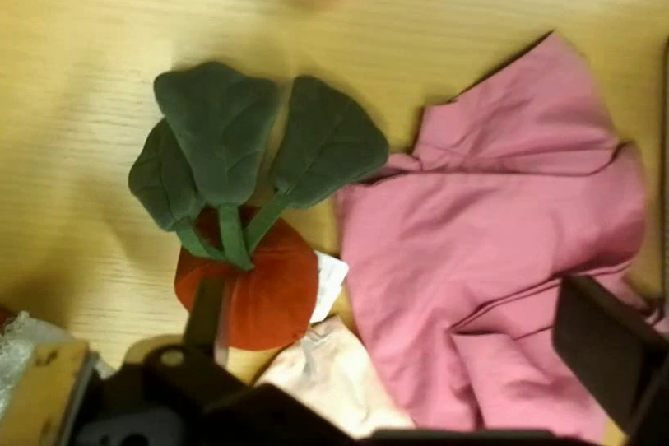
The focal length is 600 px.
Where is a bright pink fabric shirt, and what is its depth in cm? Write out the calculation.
Position in the image: (490, 212)
Opposite edges: (341, 228), (641, 240)
Apparent span = sqrt((641 - 341)^2 + (240 - 228)^2) = 300 px
Actual span ≈ 18.4 cm
Distance = focal length * actual span / apparent span = 600 * 18.4 / 300 = 36.8 cm
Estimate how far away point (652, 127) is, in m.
0.373
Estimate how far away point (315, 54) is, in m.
0.343
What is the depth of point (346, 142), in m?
0.324
